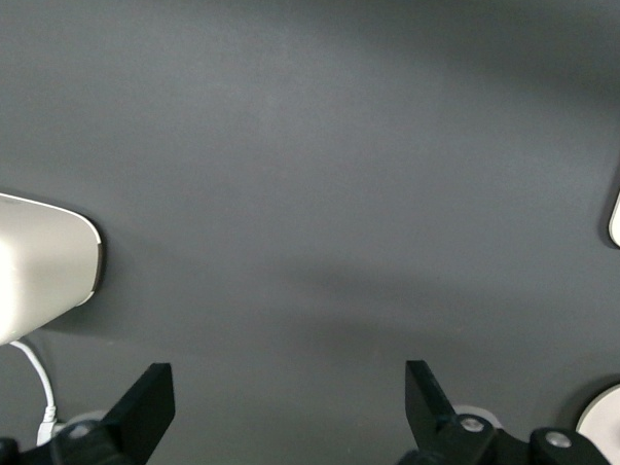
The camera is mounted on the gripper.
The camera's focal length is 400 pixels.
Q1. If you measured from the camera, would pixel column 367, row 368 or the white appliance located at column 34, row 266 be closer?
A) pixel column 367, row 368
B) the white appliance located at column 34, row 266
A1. B

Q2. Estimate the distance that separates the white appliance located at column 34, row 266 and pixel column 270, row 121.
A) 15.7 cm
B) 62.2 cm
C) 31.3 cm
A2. C

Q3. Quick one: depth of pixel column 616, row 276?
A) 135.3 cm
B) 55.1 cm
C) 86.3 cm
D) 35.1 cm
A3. B

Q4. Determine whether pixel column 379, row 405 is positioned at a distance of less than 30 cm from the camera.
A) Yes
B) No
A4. B

